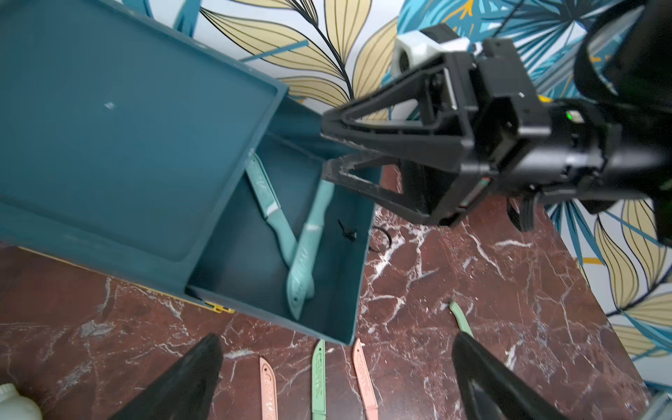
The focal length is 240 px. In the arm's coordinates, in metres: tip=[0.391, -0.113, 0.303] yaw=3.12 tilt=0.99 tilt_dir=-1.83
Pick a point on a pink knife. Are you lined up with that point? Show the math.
Pink knife: pixel (358, 355)
Spot straight below the gripper: (268, 341)
Error right in the picture ≈ 0.134 m
Error up in the picture ≈ -0.017 m
Picture right, in the arm's axes = (cos(yaw), sin(yaw)) = (cos(3.12), sin(3.12)) = (-1.000, 0.022)
Picture up, in the arm's axes = (-sin(yaw), cos(yaw)) = (-0.022, -1.000)
Move = error right * picture right + error up * picture up = 0.134 * (-1.000, 0.022) + (-0.017) * (-0.022, -1.000) = (-0.134, 0.020) m
Goal = tip + move = (0.391, -0.113) + (-0.134, 0.020) = (0.257, -0.093) m
Distance to move = sqrt((-0.134)^2 + 0.020^2) = 0.135 m
Lined up (within 0.02 m)? 0.135 >= 0.02, so no
